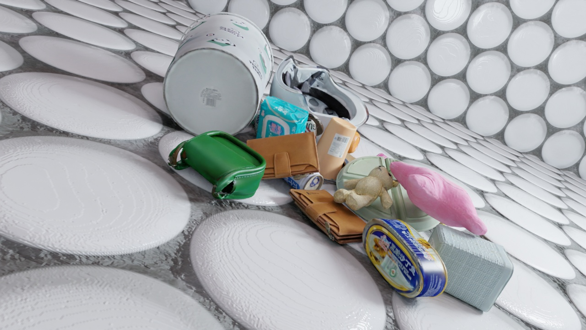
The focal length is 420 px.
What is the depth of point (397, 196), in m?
0.854
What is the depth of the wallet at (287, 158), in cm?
76.9
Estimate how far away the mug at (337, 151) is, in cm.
91.2
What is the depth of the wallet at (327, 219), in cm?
71.6
